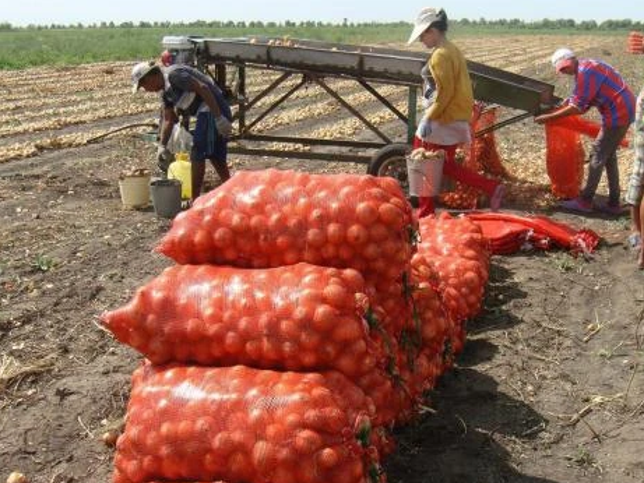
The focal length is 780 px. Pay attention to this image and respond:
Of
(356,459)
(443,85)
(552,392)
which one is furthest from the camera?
(443,85)

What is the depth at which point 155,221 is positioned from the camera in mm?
7581

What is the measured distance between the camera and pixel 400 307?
345cm

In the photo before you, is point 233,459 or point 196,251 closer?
point 233,459

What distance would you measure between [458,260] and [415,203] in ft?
8.98

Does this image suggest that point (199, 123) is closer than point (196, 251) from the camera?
No

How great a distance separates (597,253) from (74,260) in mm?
4245

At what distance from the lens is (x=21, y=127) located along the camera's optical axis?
14.1m

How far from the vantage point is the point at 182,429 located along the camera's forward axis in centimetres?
272

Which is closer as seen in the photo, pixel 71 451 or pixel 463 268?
pixel 71 451

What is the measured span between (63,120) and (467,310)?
12.1 meters

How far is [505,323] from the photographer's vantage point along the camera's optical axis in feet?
16.6

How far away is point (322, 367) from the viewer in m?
2.83

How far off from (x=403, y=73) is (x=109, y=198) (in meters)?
3.50

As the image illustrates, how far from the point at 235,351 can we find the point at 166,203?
15.7ft

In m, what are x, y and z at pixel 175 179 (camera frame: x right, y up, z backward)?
(-1.43, 0.61, -7.59)

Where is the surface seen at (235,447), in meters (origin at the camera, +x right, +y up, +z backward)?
(-0.29, -0.70, -2.62)

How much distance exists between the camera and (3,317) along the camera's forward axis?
5182 mm

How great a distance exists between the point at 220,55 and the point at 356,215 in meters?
5.85

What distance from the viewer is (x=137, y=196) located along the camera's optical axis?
26.3ft

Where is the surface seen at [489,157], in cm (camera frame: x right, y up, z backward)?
(196, 99, -909)

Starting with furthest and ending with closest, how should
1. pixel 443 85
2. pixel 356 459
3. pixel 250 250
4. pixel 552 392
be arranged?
1. pixel 443 85
2. pixel 552 392
3. pixel 250 250
4. pixel 356 459

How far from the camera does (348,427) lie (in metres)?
2.63
